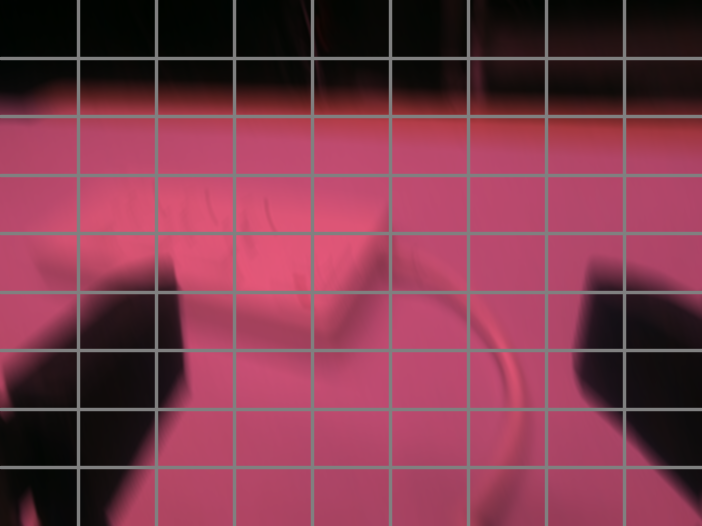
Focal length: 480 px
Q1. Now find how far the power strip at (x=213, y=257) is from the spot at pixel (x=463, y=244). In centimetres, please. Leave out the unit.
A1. 14.4

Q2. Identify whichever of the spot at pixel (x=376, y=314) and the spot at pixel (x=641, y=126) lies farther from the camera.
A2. spot at pixel (x=641, y=126)

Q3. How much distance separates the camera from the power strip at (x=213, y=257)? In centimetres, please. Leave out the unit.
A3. 25.7

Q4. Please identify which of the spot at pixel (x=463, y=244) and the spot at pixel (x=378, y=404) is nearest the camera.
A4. spot at pixel (x=378, y=404)

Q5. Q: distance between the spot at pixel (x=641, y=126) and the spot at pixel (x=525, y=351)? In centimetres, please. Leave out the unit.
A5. 28.5

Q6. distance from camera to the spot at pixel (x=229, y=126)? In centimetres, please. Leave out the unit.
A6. 46.4

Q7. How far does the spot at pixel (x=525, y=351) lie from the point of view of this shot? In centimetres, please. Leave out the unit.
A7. 22.1

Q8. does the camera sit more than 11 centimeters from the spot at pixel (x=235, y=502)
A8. Yes.

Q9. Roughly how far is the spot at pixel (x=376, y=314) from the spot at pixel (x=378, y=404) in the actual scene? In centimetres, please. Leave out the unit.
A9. 5.4

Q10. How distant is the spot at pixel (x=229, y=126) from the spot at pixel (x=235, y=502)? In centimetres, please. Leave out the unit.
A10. 37.3

